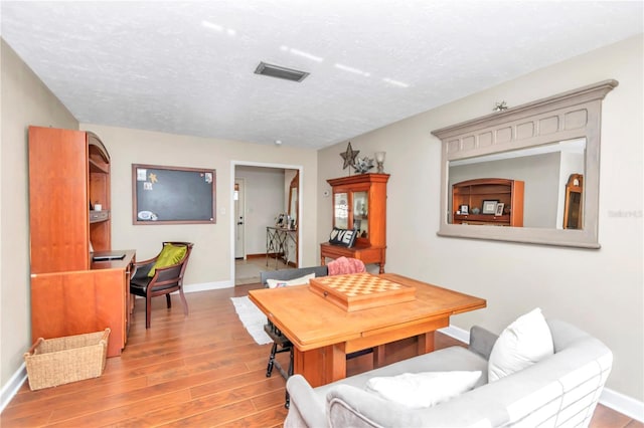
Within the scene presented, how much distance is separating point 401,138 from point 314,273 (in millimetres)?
2047

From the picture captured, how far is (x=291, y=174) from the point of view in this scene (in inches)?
286

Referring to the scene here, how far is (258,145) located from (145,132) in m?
1.60

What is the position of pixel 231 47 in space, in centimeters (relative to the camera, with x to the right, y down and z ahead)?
(-60, -112, 205)

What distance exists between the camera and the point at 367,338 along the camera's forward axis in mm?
1601

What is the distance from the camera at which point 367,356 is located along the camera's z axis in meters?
2.62

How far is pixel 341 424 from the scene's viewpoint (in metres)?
0.84

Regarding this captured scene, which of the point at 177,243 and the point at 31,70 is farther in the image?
the point at 177,243

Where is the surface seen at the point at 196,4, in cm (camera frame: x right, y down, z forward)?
(-66, -111, 163)

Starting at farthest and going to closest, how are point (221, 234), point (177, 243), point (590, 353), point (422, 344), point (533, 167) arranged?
point (221, 234), point (177, 243), point (533, 167), point (422, 344), point (590, 353)

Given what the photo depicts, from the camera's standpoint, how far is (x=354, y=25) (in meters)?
1.80

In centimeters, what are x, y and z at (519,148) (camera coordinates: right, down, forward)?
(162, -54, 250)

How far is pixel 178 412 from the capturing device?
6.27 ft

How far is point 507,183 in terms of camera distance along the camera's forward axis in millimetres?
2627

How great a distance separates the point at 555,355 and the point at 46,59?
11.3 feet

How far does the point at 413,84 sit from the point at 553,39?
0.98 metres

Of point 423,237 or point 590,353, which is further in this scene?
point 423,237

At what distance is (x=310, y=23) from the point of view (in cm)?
179

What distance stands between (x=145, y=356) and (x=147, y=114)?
2.55 meters

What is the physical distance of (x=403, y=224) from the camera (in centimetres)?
369

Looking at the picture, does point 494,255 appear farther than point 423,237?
No

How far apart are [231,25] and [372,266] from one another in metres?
3.34

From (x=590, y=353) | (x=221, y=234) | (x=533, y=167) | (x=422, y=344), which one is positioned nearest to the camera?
(x=590, y=353)
